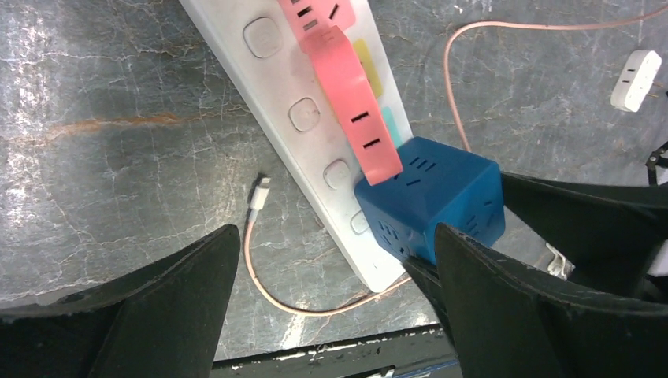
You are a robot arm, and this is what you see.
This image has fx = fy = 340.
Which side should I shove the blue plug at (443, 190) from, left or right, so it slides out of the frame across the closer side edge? Left.
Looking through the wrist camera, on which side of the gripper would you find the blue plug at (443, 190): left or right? Right.
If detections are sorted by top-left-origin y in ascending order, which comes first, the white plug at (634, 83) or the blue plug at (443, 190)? The white plug.
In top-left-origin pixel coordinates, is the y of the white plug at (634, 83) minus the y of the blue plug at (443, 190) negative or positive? Negative.
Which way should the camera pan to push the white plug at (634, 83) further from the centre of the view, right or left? Left.
